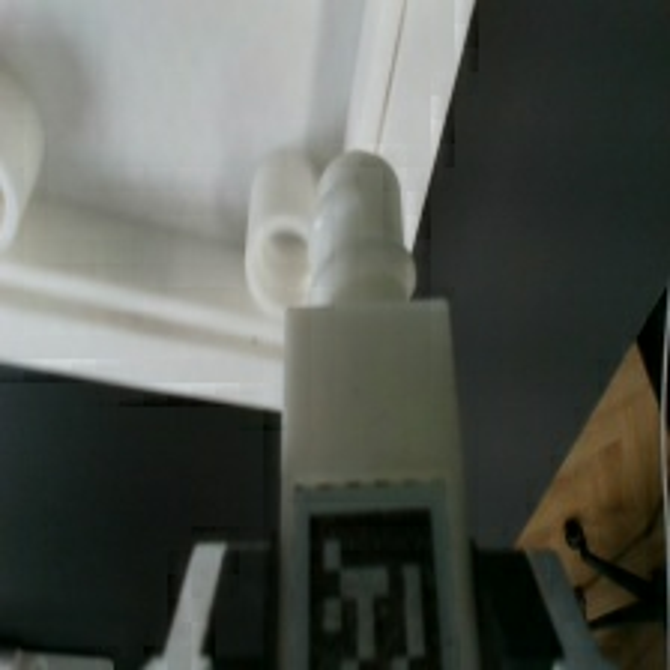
Measured from the camera, the farther of pixel 28,524 and pixel 273,118 is pixel 28,524.
The distance between the lens and pixel 76,234 is 197 millimeters.
Along the camera's viewing axis, pixel 533,354 is 262 millimeters out.
